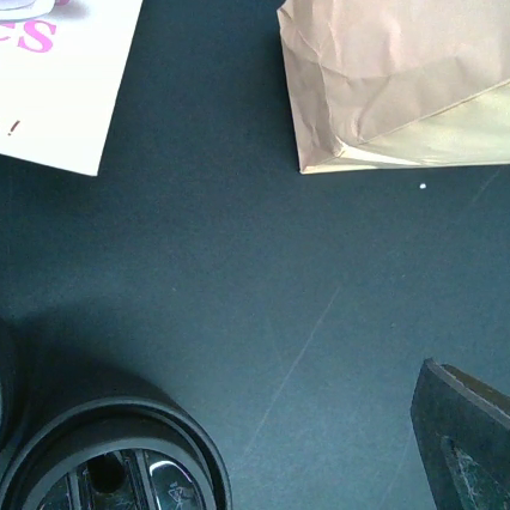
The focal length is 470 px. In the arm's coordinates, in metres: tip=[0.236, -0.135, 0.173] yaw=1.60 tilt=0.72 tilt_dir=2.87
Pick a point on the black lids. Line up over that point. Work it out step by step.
Black lids: at (115, 467)
Going straight down, the gripper lands at: (126, 357)
Error right in the picture: about -0.010 m
Error up in the picture: about -0.036 m
Picture right, in the arm's axes = (cos(yaw), sin(yaw)) = (cos(1.60), sin(1.60)) = (-0.029, 1.000)
Picture up, in the arm's axes = (-sin(yaw), cos(yaw)) = (-1.000, -0.029)
Move = error right * picture right + error up * picture up = -0.010 * (-0.029, 1.000) + (-0.036) * (-1.000, -0.029) = (0.036, -0.009) m
New position = tip + move = (0.236, -0.135) + (0.036, -0.009) = (0.272, -0.144) m
Distance to move = sqrt(0.036^2 + (-0.009)^2) = 0.037 m
Lined up to begin with (within 0.02 m)? 0.037 >= 0.02, so no
